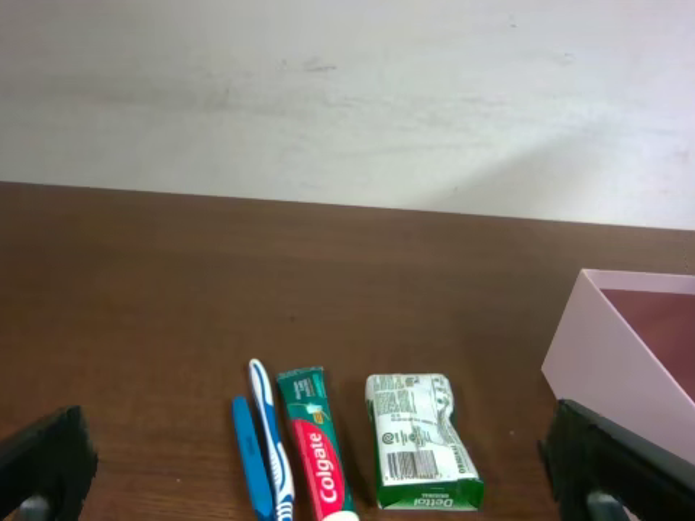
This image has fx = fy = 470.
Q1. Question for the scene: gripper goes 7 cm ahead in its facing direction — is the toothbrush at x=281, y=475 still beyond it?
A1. yep

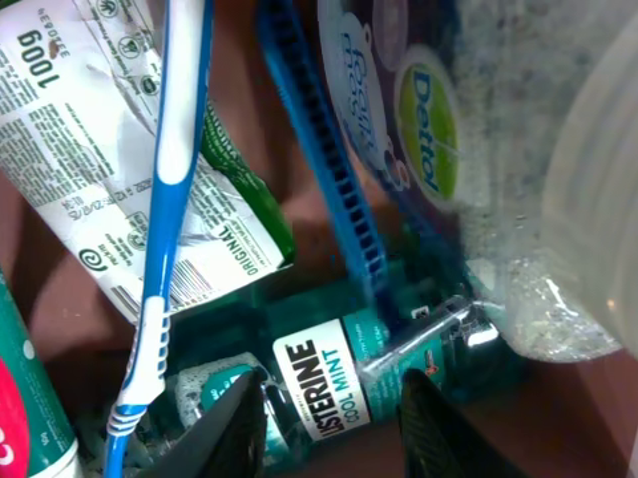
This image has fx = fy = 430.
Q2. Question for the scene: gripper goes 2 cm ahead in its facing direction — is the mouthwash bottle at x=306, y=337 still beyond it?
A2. yep

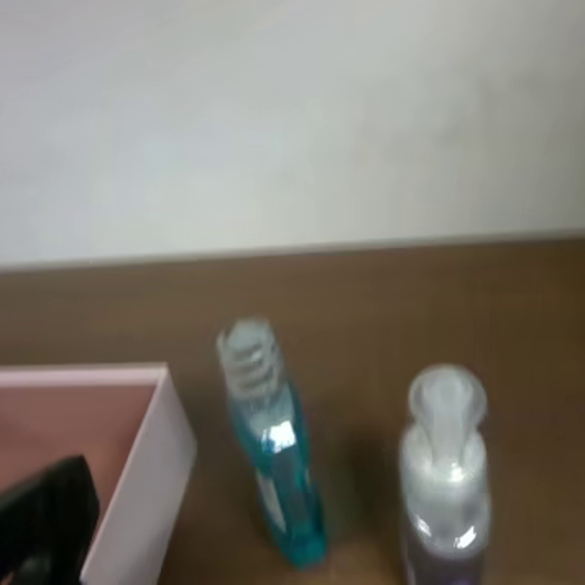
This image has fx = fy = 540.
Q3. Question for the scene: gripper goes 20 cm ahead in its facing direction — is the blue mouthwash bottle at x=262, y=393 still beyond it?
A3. nope

